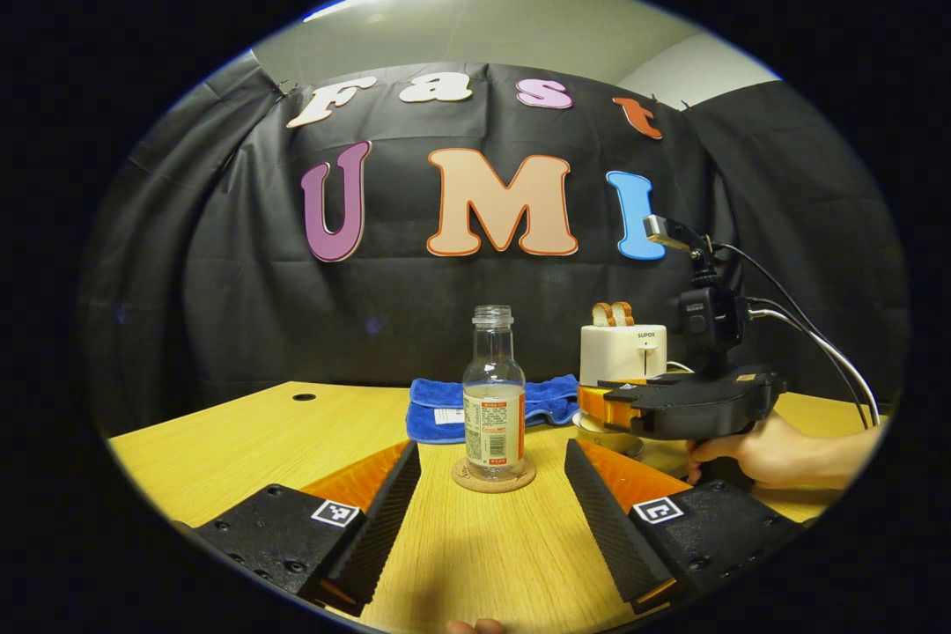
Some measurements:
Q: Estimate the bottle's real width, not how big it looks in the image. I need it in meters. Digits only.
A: 0.061
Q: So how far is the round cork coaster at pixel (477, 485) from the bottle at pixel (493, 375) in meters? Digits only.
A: 0.151
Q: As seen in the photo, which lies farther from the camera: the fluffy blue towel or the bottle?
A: fluffy blue towel
